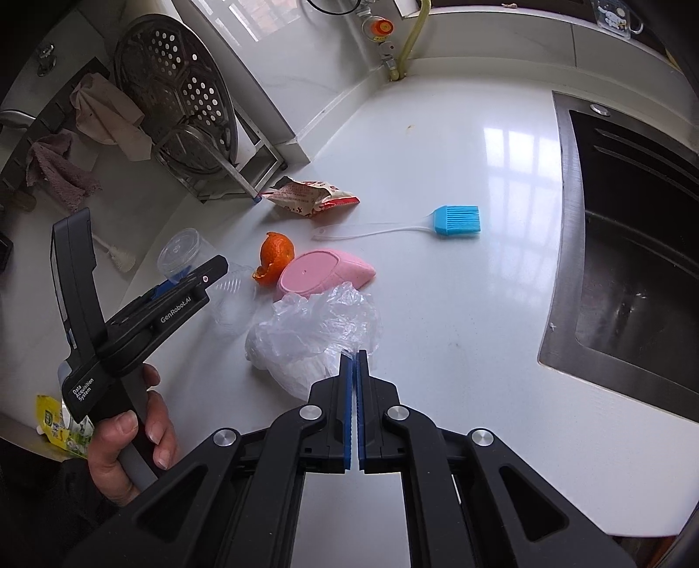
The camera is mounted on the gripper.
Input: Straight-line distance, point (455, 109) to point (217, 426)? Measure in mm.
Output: 484 millimeters.
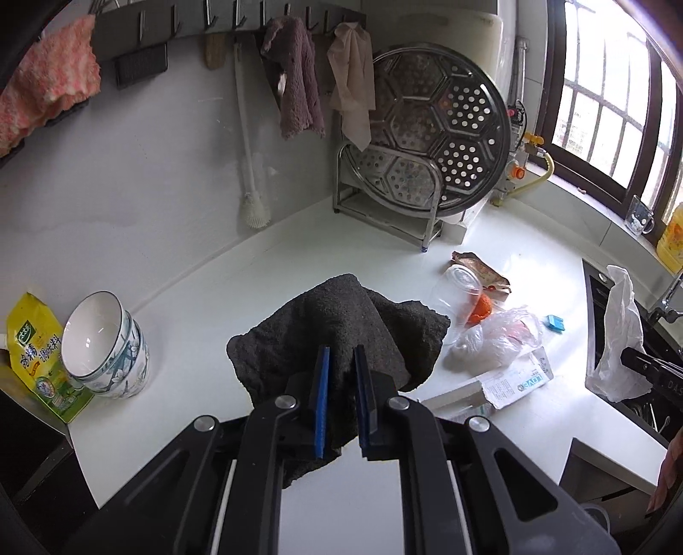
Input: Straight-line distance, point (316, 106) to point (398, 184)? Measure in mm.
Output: 208 millimeters.
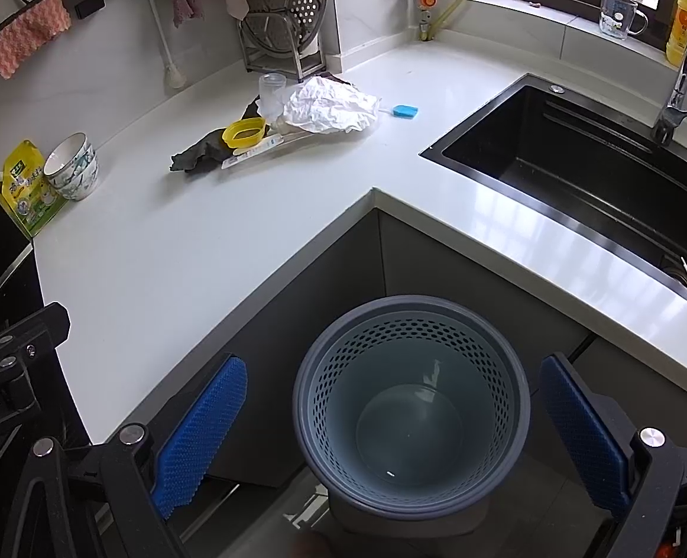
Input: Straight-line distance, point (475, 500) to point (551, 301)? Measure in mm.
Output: 240 millimeters.
